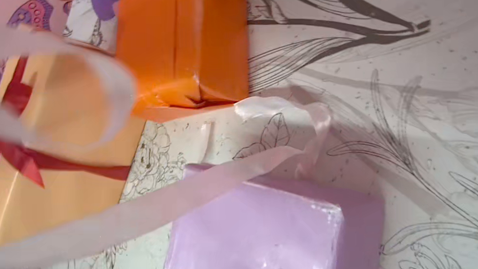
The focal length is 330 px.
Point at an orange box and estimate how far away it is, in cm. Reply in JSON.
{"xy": [183, 49], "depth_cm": 29.4}
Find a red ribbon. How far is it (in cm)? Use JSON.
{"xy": [27, 159], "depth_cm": 34.0}
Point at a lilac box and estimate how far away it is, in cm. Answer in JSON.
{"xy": [268, 259], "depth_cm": 20.0}
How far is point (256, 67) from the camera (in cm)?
33.7
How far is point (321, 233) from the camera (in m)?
0.183
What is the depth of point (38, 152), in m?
0.345
